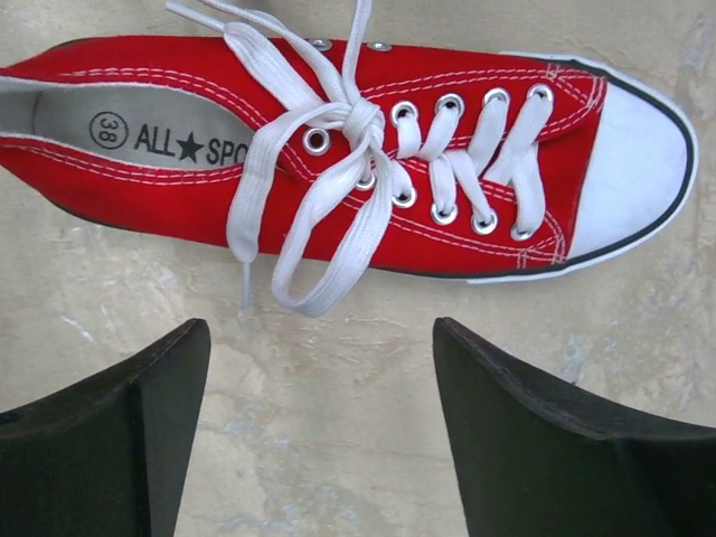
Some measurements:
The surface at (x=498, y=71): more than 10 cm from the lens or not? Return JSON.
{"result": true}
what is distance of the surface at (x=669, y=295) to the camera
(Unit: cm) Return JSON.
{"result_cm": 25.7}
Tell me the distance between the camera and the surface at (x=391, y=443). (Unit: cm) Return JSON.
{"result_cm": 24.6}
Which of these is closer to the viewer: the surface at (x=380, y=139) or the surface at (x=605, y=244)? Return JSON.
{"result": "surface at (x=380, y=139)"}
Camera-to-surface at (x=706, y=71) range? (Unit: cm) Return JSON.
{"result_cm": 23.0}
